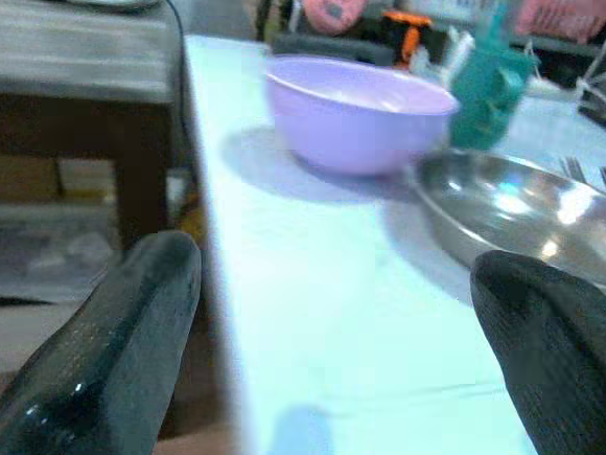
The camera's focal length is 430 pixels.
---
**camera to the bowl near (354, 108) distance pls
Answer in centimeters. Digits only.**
25.3

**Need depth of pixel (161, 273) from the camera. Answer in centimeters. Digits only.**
7.9

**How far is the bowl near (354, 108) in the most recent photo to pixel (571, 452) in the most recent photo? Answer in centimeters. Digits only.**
21.5

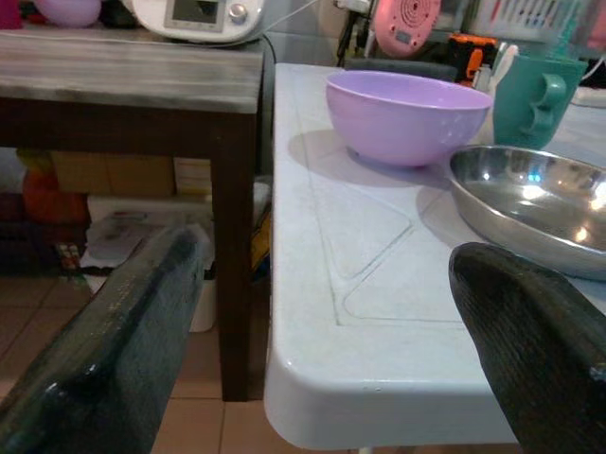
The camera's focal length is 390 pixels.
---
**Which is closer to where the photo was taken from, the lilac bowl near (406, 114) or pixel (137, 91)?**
lilac bowl near (406, 114)

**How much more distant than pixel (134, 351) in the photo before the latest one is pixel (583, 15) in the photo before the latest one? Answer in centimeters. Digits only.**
80.2

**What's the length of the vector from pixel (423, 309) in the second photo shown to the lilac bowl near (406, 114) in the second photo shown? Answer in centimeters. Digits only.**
14.9

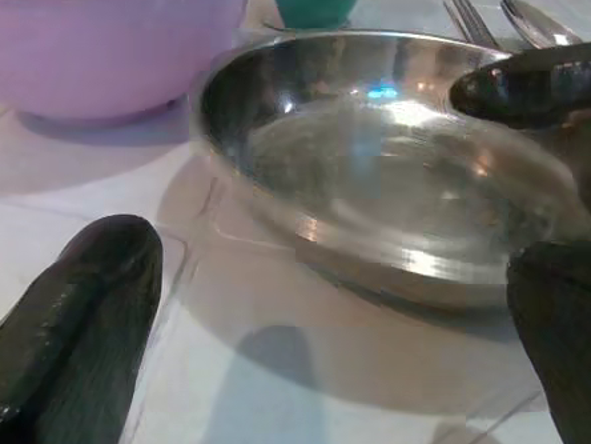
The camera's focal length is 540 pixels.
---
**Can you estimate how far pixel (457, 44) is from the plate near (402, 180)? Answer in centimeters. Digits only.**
7.3

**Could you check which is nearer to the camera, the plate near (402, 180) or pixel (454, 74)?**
plate near (402, 180)

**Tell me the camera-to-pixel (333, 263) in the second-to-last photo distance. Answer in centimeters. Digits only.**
21.4

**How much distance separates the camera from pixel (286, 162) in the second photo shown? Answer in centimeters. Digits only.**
33.3

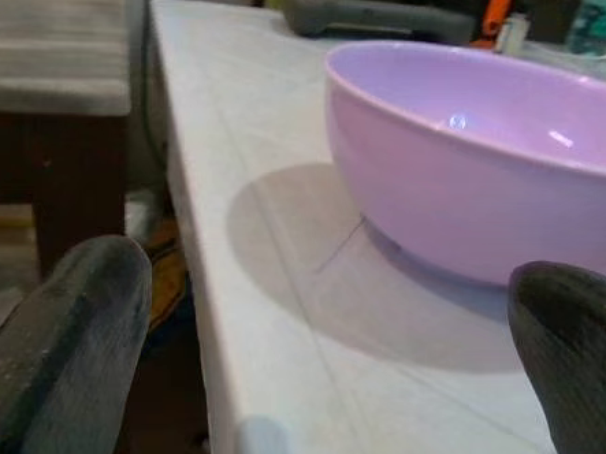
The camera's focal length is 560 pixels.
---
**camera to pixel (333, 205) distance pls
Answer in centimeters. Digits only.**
24.7

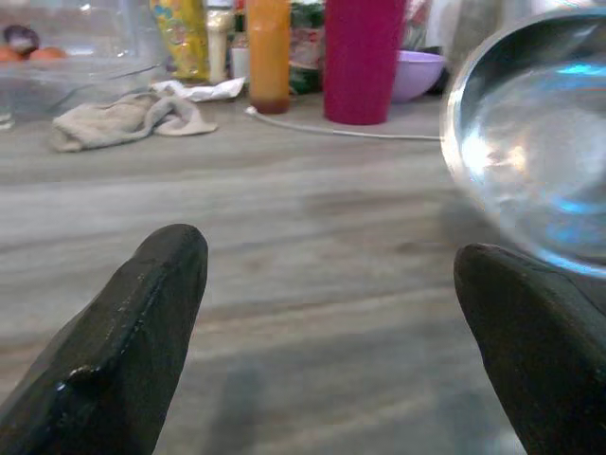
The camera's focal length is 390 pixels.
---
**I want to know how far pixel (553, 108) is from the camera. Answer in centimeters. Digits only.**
21.0

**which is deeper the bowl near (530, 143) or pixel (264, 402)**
bowl near (530, 143)

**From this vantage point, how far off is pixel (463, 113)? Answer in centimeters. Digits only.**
20.6

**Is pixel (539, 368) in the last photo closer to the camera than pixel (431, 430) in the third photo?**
Yes.

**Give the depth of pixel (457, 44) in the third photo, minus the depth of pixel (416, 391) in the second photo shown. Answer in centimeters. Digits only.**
8.0

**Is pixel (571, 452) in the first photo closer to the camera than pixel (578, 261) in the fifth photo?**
Yes.

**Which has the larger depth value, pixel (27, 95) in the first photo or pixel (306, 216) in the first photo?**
pixel (27, 95) in the first photo

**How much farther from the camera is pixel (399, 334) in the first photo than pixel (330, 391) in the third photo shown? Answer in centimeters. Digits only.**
6.3

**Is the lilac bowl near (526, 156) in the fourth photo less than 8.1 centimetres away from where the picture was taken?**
No.

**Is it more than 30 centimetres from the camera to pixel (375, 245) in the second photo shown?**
No.

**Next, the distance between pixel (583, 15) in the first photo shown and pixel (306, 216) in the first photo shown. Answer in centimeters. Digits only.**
93.7

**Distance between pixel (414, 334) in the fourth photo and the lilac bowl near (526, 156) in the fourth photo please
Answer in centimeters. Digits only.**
6.7

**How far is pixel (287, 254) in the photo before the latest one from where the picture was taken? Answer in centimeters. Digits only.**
20.8

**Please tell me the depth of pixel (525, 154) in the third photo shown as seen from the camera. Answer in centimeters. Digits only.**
20.5

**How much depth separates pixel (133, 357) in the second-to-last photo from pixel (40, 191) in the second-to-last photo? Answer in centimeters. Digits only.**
26.4

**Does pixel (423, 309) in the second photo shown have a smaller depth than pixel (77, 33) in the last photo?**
Yes.

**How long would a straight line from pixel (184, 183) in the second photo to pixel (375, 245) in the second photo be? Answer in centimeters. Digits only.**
92.1

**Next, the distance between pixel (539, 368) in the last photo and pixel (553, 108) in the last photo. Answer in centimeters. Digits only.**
19.2

